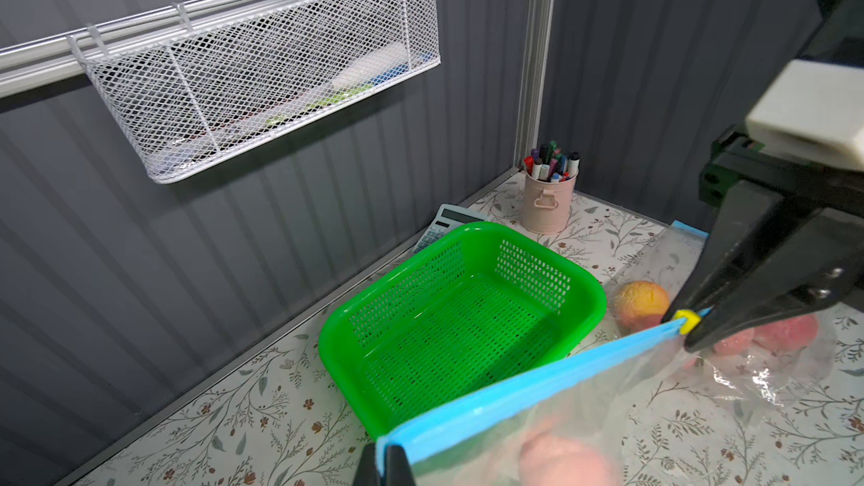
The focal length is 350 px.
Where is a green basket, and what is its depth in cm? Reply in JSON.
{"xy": [485, 309], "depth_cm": 60.1}
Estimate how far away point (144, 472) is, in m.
0.506
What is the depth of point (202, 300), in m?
0.543
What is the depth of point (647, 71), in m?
0.632
